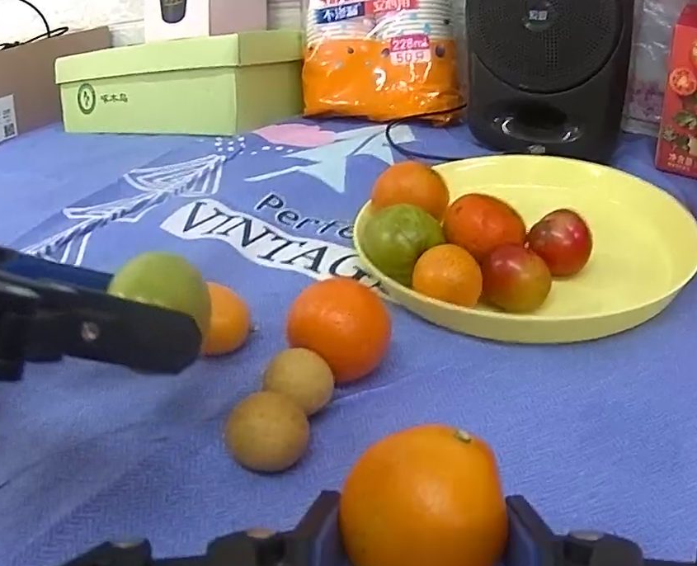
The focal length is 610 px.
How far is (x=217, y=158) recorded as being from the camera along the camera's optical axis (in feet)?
1.598

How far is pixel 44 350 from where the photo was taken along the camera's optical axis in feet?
0.425

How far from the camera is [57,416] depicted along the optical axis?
0.224m

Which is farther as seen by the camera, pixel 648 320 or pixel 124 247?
pixel 124 247

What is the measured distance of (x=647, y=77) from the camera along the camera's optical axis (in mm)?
492

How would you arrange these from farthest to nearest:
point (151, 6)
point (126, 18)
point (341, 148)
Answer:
point (126, 18)
point (151, 6)
point (341, 148)

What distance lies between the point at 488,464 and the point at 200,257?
0.243 m

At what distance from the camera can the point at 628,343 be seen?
0.241m

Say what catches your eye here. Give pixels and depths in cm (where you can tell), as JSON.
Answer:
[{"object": "light green box", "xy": [175, 81], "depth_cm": 54.4}, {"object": "black speaker", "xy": [548, 2], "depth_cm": 39.1}, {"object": "large orange", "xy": [424, 511], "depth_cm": 11.2}, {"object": "yellow plate", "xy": [645, 275], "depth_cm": 28.5}, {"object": "small orange", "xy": [226, 318]}]

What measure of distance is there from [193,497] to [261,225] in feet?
0.673

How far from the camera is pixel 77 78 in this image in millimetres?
616

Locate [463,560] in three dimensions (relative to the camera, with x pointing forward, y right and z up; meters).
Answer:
(0.111, 0.022, -0.055)

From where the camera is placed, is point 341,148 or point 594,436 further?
point 341,148

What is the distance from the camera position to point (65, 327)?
134 millimetres

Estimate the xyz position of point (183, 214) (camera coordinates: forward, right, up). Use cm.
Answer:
(38.0, -10.5, 4.5)

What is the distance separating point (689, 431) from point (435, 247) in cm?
13.6

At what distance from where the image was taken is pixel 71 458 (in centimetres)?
20.2

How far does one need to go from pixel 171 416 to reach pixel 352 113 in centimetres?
38.1
